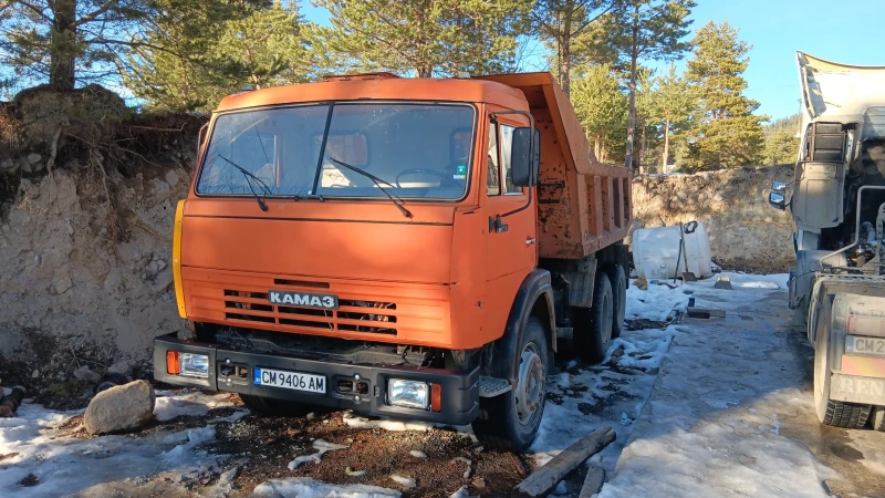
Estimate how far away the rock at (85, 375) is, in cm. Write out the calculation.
Edge pixels: (75, 369), (97, 382)
Physical span ≈ 26.4 cm
Span in pixels = √((97 - 75)² + (382 - 369)²) = 26 px
Focal length ≈ 590 px
Depth = focal length · physical span / span in pixels = 590 · 26.4 / 26 = 599.1 cm
